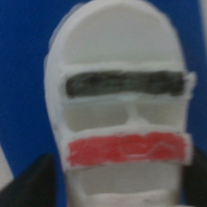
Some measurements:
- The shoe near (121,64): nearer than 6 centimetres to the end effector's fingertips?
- Yes
